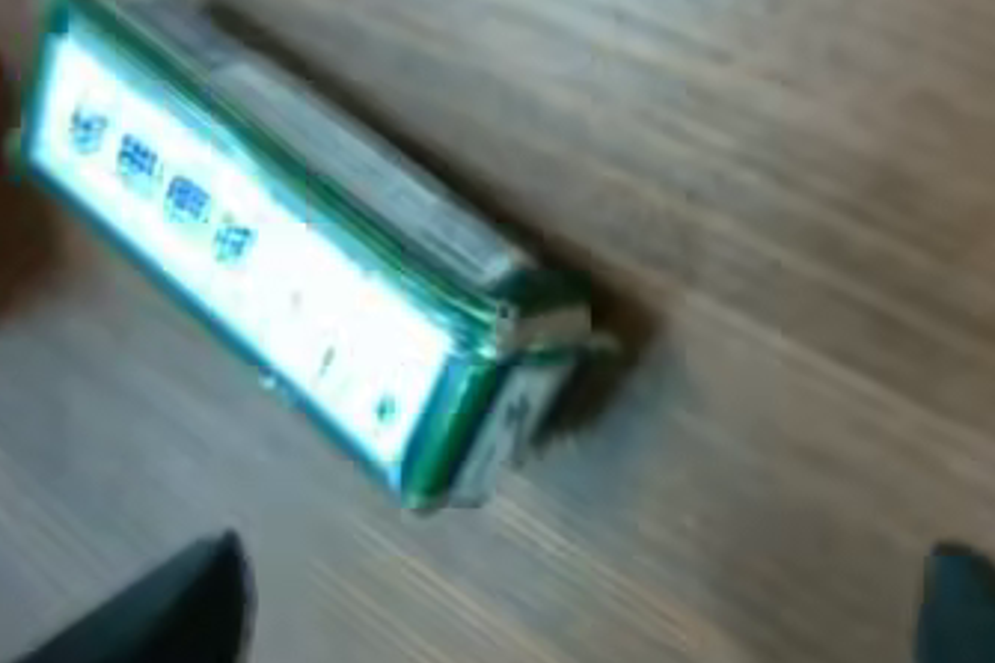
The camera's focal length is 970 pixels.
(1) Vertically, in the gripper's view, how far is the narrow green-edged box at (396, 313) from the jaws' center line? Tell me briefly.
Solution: The narrow green-edged box is 1.2 cm up.
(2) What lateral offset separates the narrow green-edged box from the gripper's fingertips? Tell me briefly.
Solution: About 2.3 cm left.
